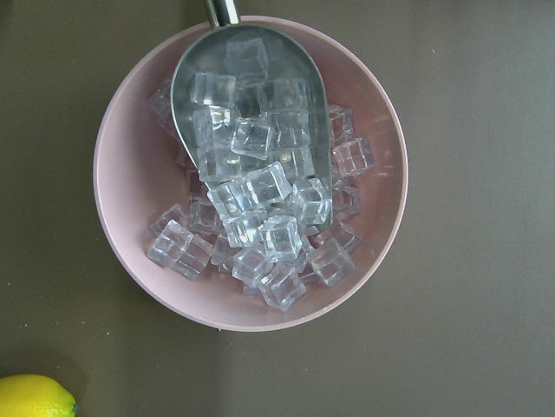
With the surface at [217, 318] set to zero depth, the surface at [76, 323] sits at 9 centimetres.
With the surface at [227, 291] set to zero depth, the surface at [99, 287] sits at 5 centimetres.
With the surface at [405, 173] set to zero depth, the surface at [164, 307] sits at 10 centimetres.
The surface at [99, 287] lies at a distance from the surface at [431, 24] of about 37 centimetres.
The distance from the camera to the surface at [431, 24] is 35 centimetres.
